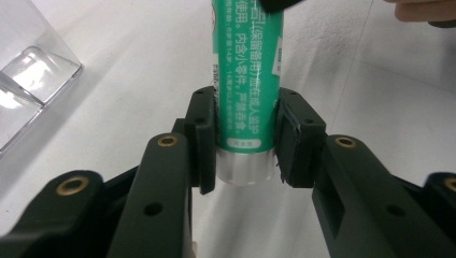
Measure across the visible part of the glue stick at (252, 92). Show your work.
Real size ~ 2.4 cm
Endpoints: (217, 93), (279, 92)
Size in pixels = sqrt((279 - 217)**2 + (93 - 92)**2) = 62 px
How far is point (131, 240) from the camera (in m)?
0.04
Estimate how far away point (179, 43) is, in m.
0.20
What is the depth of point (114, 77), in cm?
18.1
